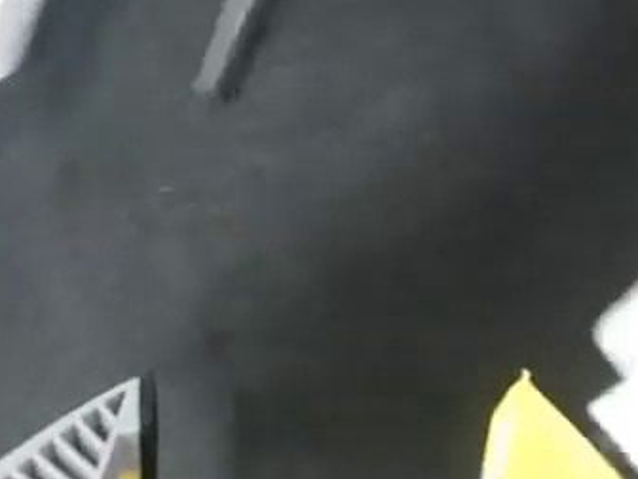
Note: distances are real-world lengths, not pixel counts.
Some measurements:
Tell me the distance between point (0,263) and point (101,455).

0.064 m

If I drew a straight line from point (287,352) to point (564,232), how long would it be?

0.050 m

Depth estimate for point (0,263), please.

0.157 m

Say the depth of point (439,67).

0.147 m

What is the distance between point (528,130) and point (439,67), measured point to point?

0.018 m

